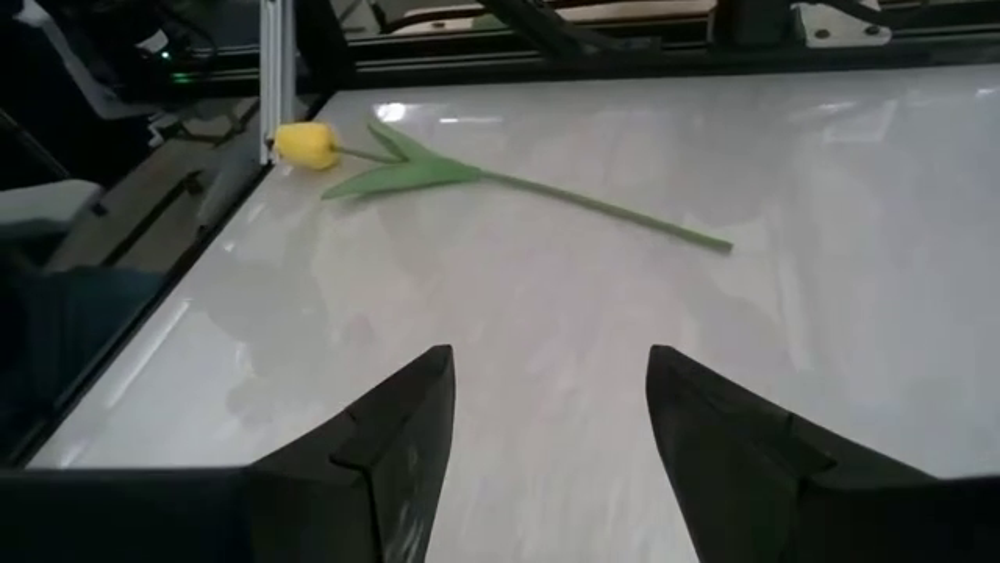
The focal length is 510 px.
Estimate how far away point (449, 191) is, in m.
0.35
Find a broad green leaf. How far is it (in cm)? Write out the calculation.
Pixel: (428, 172)
Opposite edges: (341, 183), (471, 167)
Apparent size = √((471 − 341)² + (183 − 167)²) = 131 px
Real size ≈ 9.3 cm
Depth = focal length × real size / apparent size = 510 × 9.3 / 131 = 36.2 cm
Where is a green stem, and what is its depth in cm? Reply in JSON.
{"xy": [721, 244], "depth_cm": 27.2}
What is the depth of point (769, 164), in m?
0.31
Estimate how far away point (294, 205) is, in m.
0.37
